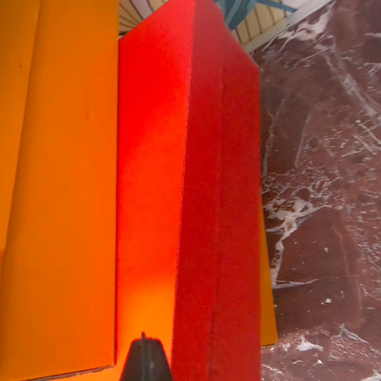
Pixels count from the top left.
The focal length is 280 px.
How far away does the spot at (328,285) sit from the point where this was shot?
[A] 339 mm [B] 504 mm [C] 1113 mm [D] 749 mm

A

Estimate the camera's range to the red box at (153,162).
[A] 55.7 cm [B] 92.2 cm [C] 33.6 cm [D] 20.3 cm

D

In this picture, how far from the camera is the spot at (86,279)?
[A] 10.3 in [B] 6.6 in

B

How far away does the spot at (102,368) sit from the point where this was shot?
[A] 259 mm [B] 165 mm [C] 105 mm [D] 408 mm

B

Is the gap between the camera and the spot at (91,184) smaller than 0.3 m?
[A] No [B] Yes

B

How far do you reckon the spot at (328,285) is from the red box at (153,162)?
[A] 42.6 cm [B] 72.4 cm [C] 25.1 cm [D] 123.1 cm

C

